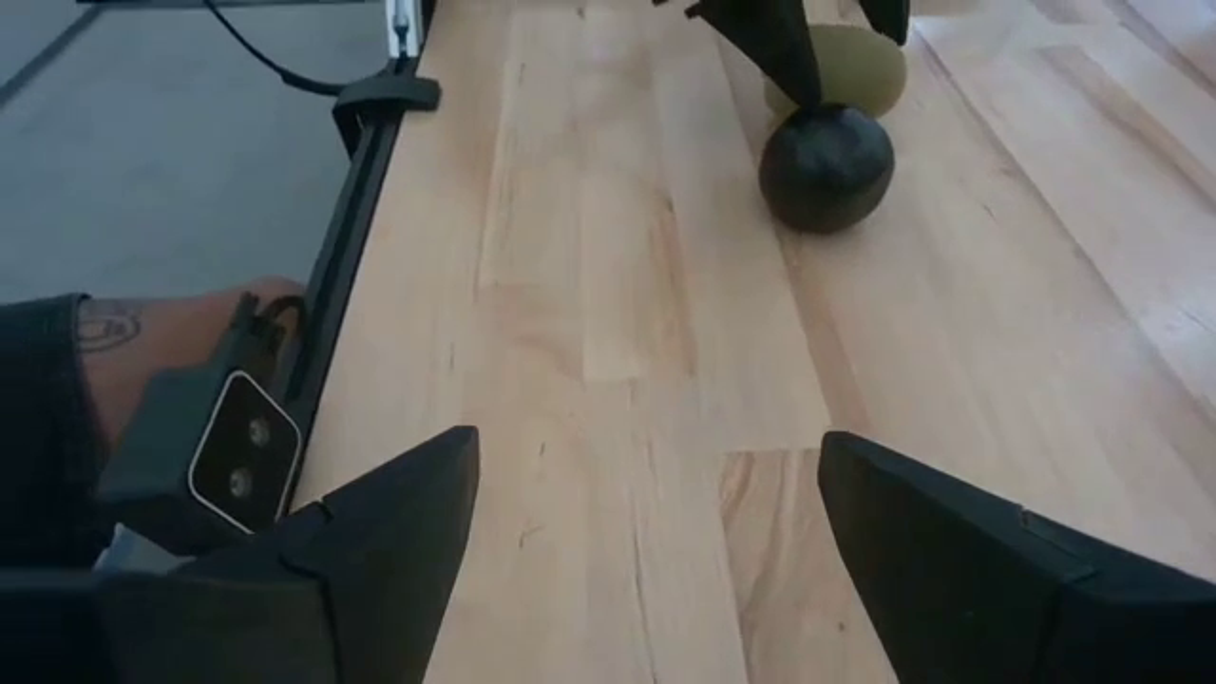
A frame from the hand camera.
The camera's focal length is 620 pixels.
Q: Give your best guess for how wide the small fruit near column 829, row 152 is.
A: 5.5 cm
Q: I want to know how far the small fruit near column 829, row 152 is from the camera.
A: 26.1 cm
